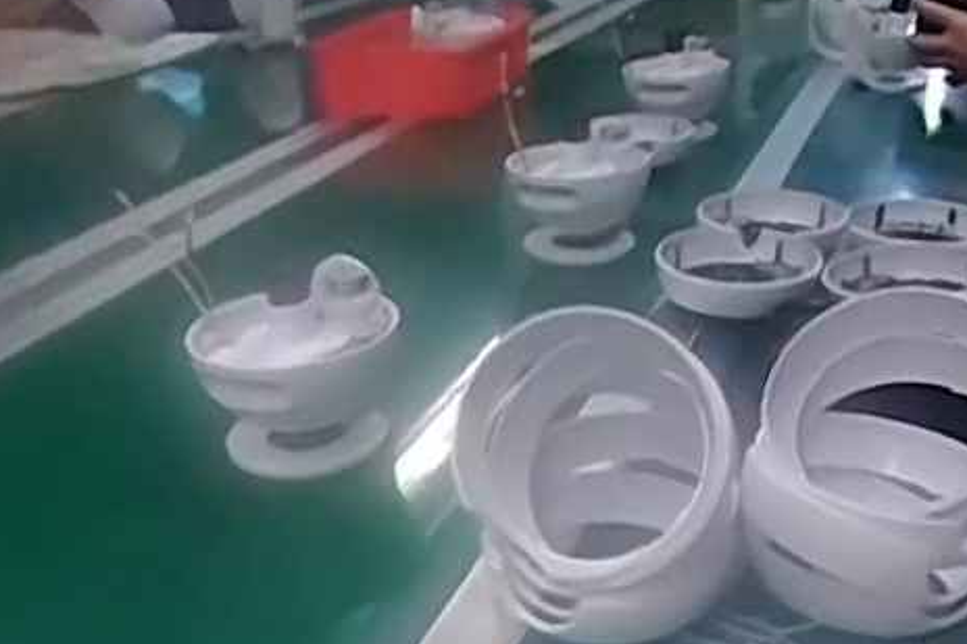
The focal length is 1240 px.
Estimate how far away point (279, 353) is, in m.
0.676
